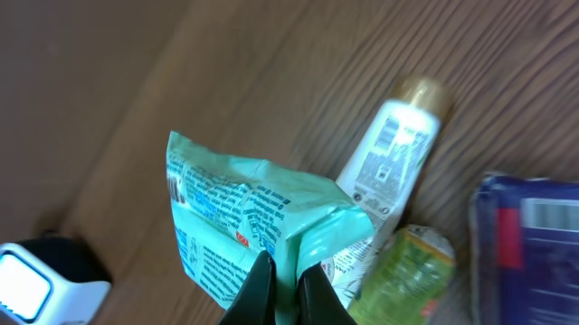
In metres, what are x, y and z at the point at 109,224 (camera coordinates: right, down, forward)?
(-0.260, 0.093, 0.428)

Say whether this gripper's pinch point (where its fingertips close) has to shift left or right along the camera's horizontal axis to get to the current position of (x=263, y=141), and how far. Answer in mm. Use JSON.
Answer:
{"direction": "left", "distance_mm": 26}

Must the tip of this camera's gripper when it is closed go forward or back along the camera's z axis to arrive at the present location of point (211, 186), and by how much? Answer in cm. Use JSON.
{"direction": "forward", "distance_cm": 2.9}

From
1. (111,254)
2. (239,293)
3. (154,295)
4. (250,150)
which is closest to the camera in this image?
(239,293)

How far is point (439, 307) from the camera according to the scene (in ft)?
0.808

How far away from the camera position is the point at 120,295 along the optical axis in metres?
0.402

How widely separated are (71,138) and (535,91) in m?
0.538

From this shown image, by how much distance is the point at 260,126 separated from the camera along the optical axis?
1.121 feet

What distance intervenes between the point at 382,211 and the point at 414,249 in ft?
0.144

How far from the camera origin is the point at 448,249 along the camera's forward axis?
0.695 ft

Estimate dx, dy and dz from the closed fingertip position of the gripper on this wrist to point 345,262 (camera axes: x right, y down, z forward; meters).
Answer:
(0.050, 0.051, 0.153)

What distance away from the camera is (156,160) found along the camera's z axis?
15.90 inches

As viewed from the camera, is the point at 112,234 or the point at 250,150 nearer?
the point at 250,150

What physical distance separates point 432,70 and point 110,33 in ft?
1.243

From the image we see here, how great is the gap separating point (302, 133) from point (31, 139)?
13.87 inches

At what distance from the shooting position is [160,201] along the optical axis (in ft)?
1.286

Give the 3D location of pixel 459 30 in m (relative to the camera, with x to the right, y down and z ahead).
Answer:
(0.157, -0.120, 0.265)

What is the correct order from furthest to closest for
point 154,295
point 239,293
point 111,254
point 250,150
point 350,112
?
point 111,254 → point 154,295 → point 250,150 → point 350,112 → point 239,293

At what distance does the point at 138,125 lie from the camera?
42.7cm

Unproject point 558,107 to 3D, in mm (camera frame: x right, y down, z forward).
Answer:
(213, -42, 228)

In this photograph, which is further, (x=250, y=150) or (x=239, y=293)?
(x=250, y=150)

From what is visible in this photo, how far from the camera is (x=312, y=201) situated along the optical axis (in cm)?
9.2

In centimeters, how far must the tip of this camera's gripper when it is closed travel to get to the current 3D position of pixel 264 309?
3.5

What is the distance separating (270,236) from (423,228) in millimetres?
182

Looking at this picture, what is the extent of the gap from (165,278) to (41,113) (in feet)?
0.855

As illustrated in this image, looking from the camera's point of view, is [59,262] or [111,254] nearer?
[59,262]

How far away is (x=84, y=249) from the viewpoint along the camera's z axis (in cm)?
44.5
